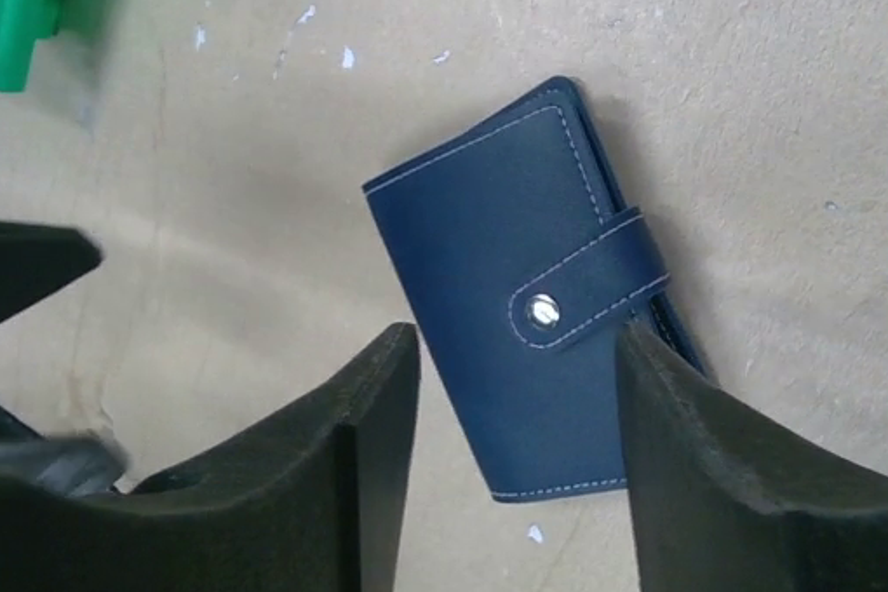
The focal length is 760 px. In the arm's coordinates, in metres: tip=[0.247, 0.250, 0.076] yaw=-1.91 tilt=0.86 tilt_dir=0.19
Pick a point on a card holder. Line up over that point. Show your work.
Card holder: at (518, 239)
Where the gripper would land: (614, 289)
Error right in the picture: about -0.028 m
Error up in the picture: about 0.010 m
Picture right, in the arm's axes = (cos(yaw), sin(yaw)) = (cos(-1.91), sin(-1.91)) = (-0.333, -0.943)
Picture up, in the arm's axes = (-sin(yaw), cos(yaw)) = (0.943, -0.333)
Move = error right * picture right + error up * picture up = -0.028 * (-0.333, -0.943) + 0.010 * (0.943, -0.333) = (0.019, 0.023) m
Target = tip + move = (0.247, 0.250) + (0.019, 0.023) = (0.266, 0.273) m
Distance to move = sqrt(0.019^2 + 0.023^2) = 0.030 m
Lined up before the move (within 0.02 m)? 0.030 >= 0.02, so no
